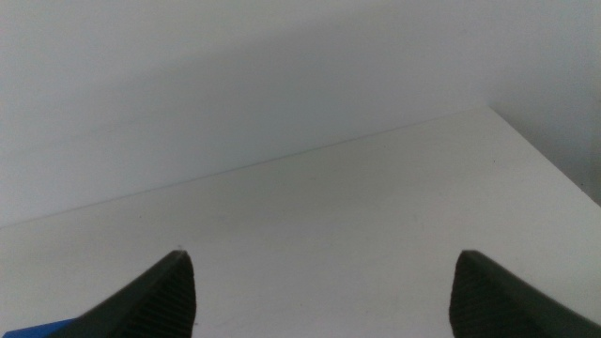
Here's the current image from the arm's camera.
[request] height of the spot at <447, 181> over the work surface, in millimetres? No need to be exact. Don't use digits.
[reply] zero millimetres
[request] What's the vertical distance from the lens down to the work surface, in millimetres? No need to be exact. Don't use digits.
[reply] two hundred sixty-four millimetres
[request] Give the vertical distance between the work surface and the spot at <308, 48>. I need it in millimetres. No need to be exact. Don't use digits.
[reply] one hundred fifty-two millimetres
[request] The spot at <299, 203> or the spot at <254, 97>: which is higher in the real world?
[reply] the spot at <254, 97>
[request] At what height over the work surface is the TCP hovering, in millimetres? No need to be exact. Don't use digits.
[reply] one hundred eighty-three millimetres
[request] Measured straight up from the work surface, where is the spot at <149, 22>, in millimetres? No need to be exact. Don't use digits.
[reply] two hundred forty-two millimetres
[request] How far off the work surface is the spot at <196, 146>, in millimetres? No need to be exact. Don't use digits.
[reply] fifty-six millimetres
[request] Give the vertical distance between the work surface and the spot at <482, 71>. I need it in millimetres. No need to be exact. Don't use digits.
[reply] fifty-five millimetres
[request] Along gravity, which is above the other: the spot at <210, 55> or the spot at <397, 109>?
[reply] the spot at <210, 55>
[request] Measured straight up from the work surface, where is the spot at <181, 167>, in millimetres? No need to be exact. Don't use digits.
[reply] twenty-seven millimetres
